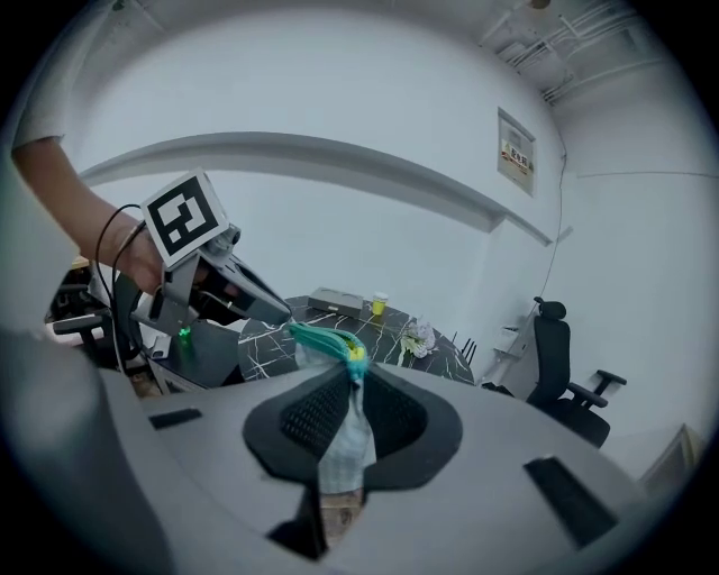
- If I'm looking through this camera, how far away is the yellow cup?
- 0.798 m
